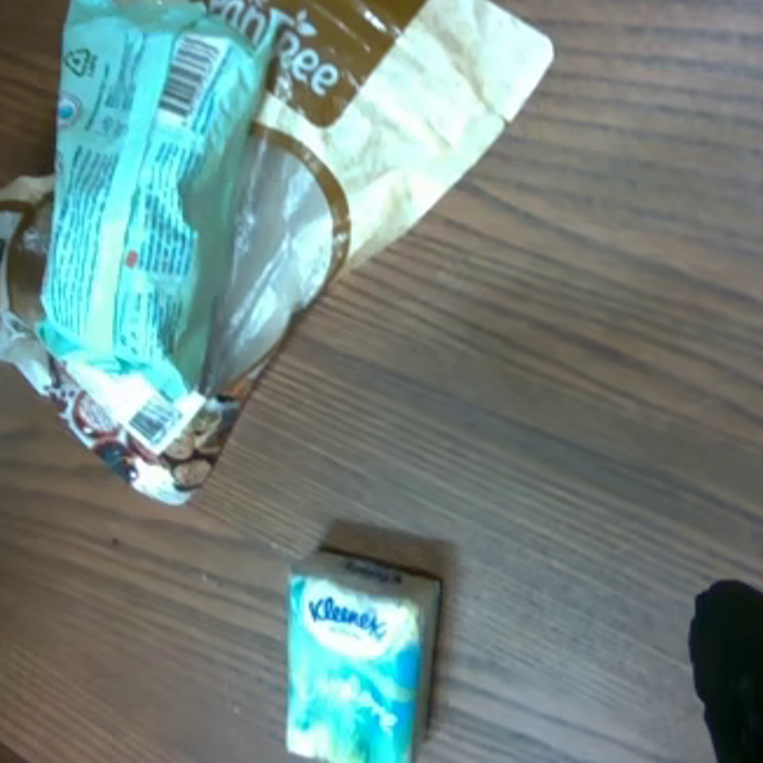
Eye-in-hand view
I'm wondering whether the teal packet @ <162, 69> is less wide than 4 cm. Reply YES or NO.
NO
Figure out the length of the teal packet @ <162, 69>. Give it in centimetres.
12.2
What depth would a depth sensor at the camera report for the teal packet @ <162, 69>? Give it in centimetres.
23.4
